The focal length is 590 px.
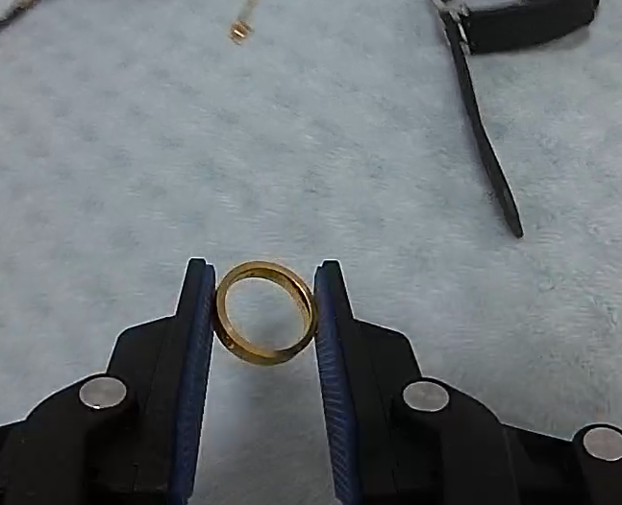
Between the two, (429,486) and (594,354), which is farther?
(594,354)

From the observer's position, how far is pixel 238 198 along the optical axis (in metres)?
0.192

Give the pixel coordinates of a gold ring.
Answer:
(265, 325)

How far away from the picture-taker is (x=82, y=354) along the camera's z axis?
17.5 centimetres

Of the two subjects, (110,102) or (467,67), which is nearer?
(467,67)

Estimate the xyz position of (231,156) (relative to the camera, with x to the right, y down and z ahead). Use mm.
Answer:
(-27, -33, 201)

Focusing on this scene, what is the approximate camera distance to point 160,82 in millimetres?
226

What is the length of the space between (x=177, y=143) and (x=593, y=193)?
0.144 metres

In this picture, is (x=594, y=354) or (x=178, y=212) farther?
(x=178, y=212)

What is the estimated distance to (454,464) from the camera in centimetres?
7.1

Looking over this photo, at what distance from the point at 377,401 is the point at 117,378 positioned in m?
0.038

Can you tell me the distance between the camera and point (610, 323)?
0.149 m

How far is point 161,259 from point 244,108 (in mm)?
65

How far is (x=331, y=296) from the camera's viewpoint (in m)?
0.114

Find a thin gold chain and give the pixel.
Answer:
(247, 10)

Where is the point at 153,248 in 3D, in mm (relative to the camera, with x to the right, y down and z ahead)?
(-51, -1, 189)

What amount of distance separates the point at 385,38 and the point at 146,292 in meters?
0.128

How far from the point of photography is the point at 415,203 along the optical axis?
179mm

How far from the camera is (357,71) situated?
208 millimetres
